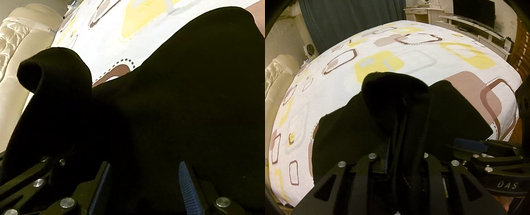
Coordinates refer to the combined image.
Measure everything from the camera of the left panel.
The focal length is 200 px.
pixel <203, 169> / pixel <44, 31> distance (mm):
1825
pixel <203, 169> distance from lens (mm):
101
pixel <213, 161> to pixel <130, 50> straight line (mm):
250
